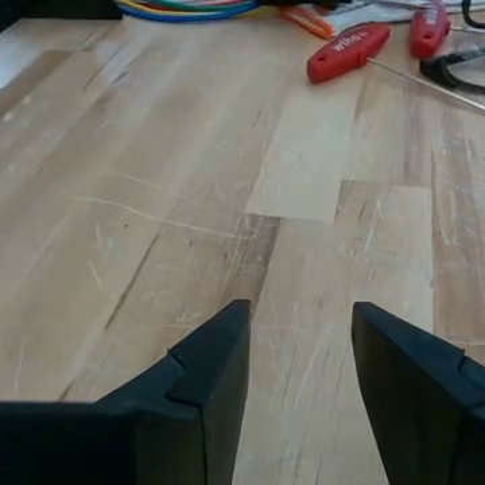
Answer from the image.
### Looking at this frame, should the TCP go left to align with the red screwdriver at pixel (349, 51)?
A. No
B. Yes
A

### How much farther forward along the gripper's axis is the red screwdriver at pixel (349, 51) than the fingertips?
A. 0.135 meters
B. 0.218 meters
B

